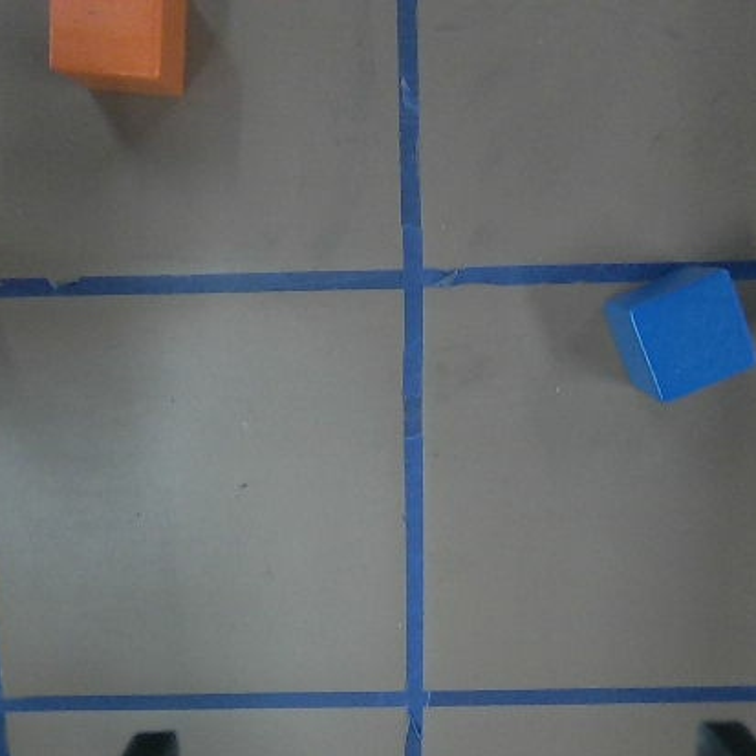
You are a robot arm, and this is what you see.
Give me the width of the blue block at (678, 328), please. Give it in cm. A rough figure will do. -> 6 cm wide.
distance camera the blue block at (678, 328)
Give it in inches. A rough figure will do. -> 16 in from the camera.
